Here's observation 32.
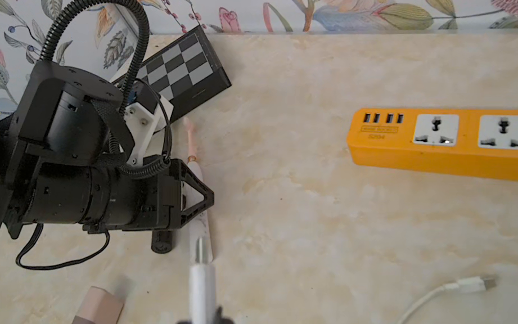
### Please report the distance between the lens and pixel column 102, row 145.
26.6 cm

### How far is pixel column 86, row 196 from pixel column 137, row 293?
18.6 cm

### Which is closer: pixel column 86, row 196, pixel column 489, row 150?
Pixel column 86, row 196

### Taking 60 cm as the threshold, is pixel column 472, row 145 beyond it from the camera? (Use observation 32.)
No

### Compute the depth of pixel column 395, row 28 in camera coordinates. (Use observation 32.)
54.9 cm

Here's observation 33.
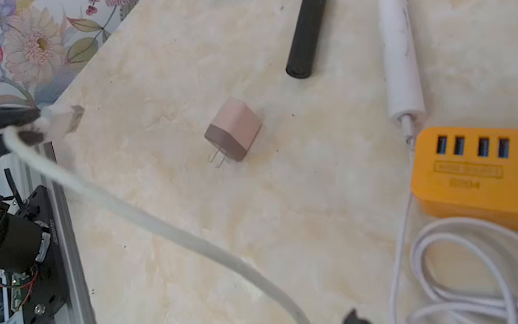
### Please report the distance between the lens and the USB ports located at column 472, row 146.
25.5 cm

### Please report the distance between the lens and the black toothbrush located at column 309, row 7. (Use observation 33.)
38.1 cm

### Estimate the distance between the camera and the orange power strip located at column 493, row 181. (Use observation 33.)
24.3 cm

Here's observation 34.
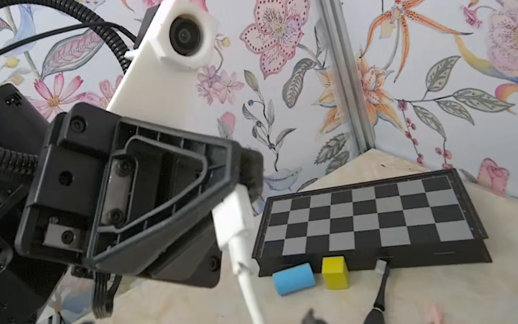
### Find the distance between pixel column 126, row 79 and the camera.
19.3 cm

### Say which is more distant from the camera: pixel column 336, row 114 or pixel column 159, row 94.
Pixel column 336, row 114

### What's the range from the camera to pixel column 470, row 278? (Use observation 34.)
52.7 cm

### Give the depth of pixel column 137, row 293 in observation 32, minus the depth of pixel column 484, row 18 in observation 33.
11.9 cm

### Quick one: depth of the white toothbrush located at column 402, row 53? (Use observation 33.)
31.1 cm

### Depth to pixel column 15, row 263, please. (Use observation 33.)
43.4 cm

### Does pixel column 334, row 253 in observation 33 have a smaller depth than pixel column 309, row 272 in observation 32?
Yes

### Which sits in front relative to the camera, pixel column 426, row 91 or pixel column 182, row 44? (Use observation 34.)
Pixel column 182, row 44

